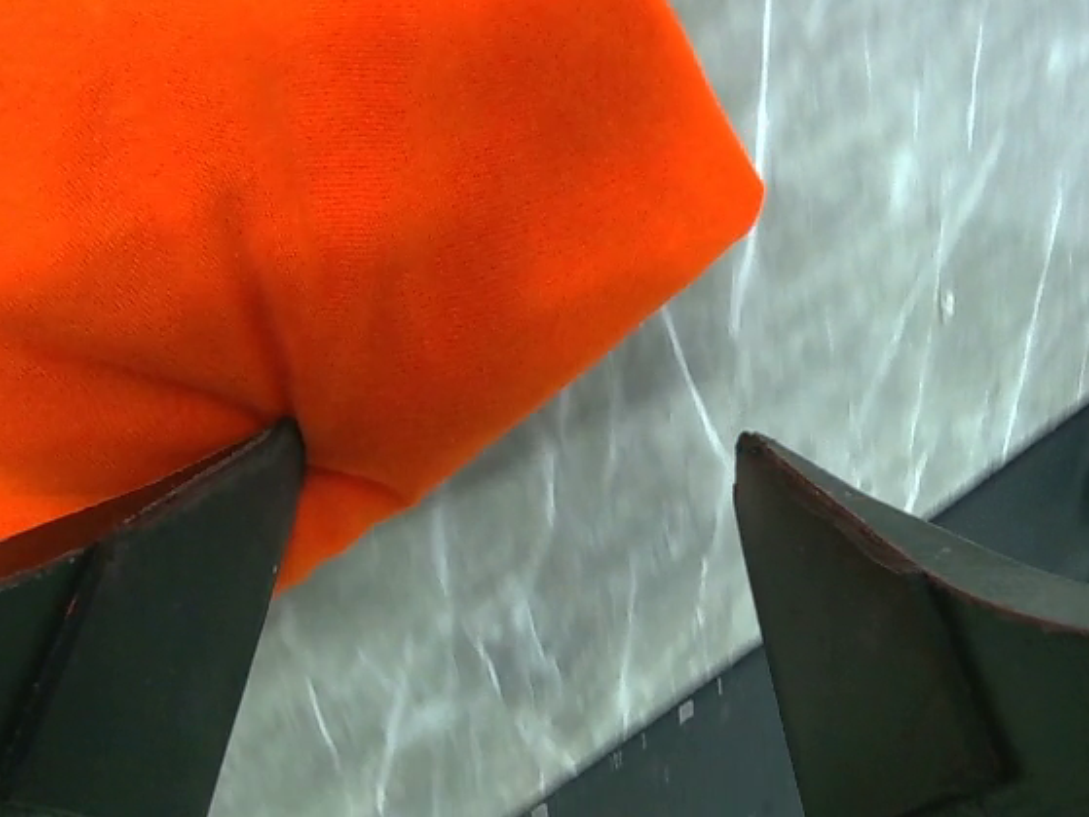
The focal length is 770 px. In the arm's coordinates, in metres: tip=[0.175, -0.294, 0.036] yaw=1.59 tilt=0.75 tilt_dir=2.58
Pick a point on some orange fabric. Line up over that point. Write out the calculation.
Orange fabric: pixel (353, 156)
Spot straight below the gripper: (498, 435)
Gap right in the picture ≈ -0.027 m
Gap up in the picture ≈ 0.055 m
Picture right, in the arm's axes = (cos(yaw), sin(yaw)) = (cos(1.59), sin(1.59)) = (-0.019, 1.000)
Picture up, in the arm's axes = (-sin(yaw), cos(yaw)) = (-1.000, -0.019)
Move = gap right × picture right + gap up × picture up = -0.027 × (-0.019, 1.000) + 0.055 × (-1.000, -0.019) = (-0.054, -0.028) m
Target = tip + move = (0.175, -0.294) + (-0.054, -0.028) = (0.121, -0.322) m
Distance to move = √((-0.054)² + (-0.028)²) = 0.061 m
Already lined up (within 0.02 m)? 0.061 ≥ 0.02, so no
